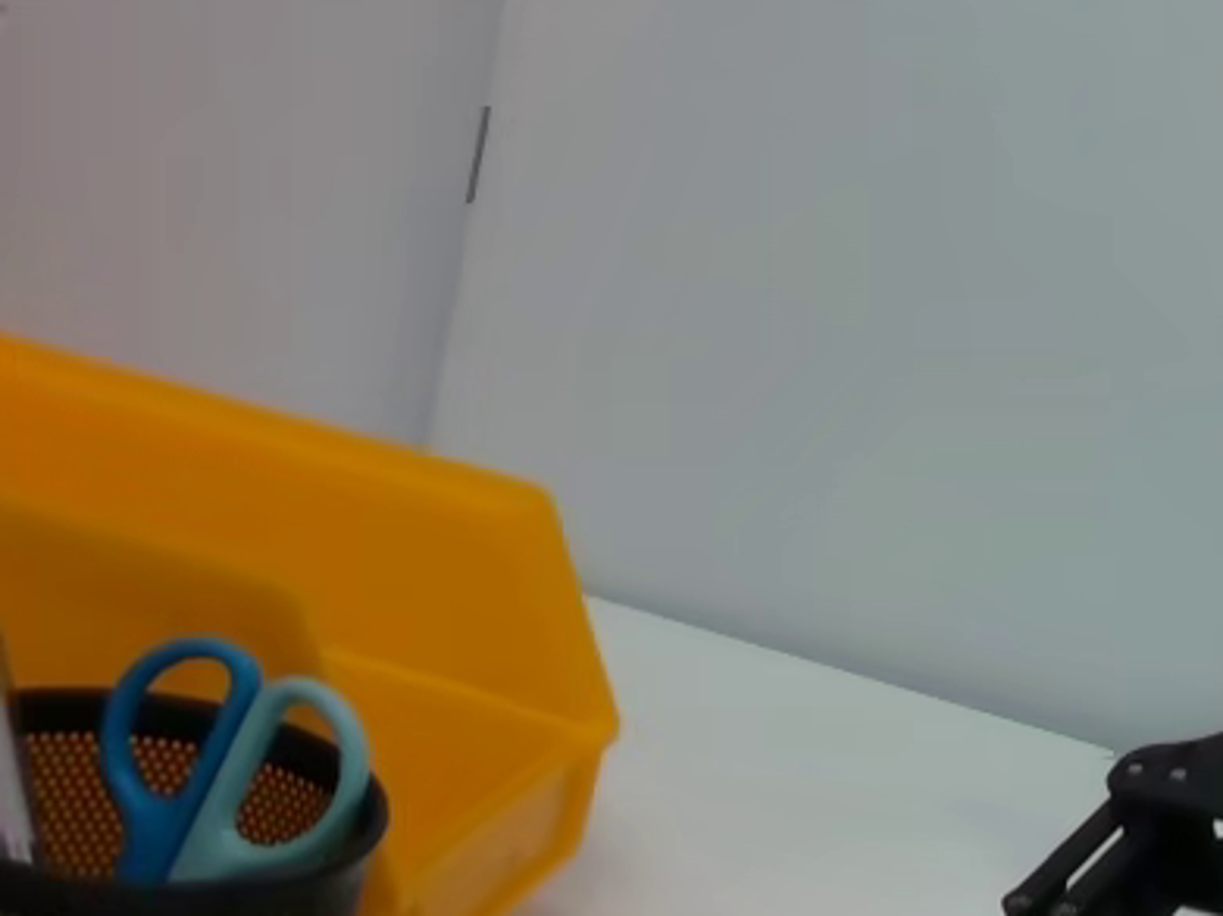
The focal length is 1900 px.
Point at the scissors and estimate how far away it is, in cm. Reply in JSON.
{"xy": [186, 836], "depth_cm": 34.5}
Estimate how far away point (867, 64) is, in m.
0.820
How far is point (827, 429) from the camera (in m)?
0.851
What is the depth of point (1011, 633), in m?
0.849
